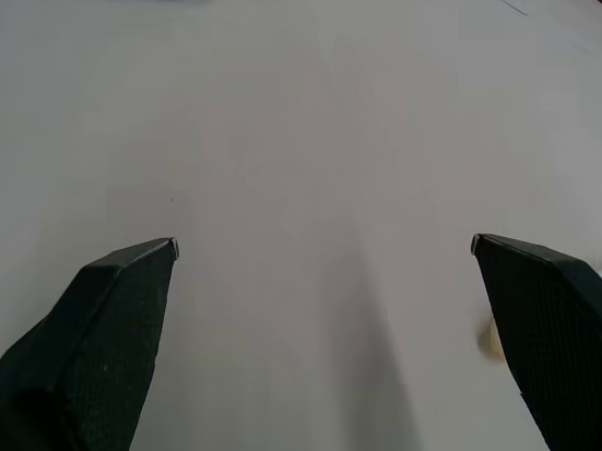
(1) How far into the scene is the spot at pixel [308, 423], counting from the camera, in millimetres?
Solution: 115mm.
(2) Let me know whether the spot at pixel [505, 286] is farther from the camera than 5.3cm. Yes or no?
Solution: Yes.
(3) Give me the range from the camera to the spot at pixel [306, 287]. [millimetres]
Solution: 137mm.
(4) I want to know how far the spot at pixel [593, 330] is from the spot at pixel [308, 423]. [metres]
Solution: 0.078m.
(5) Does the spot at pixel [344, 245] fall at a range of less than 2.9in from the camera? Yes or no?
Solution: No.
